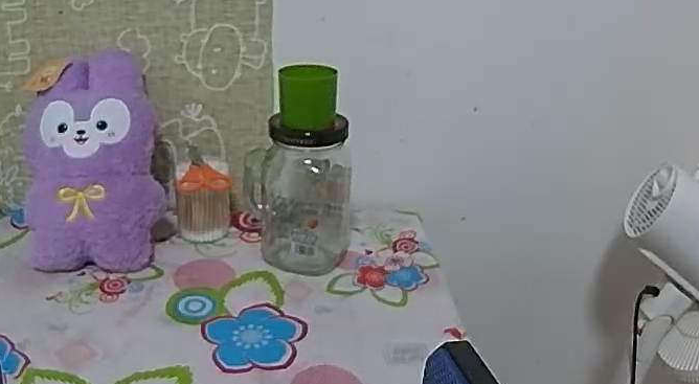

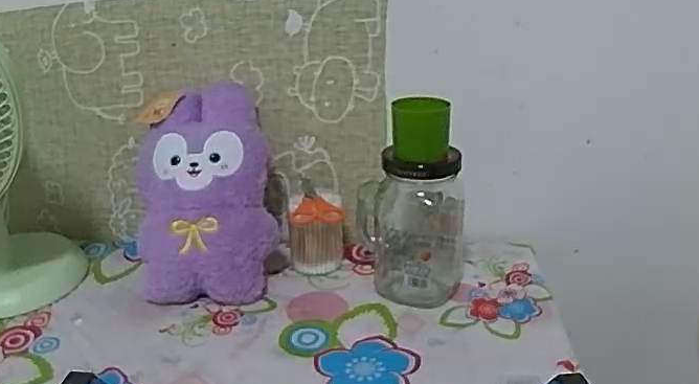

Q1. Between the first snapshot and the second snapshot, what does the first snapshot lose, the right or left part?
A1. left

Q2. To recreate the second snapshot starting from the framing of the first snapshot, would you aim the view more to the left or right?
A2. left

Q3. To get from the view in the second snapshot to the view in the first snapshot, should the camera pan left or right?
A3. right

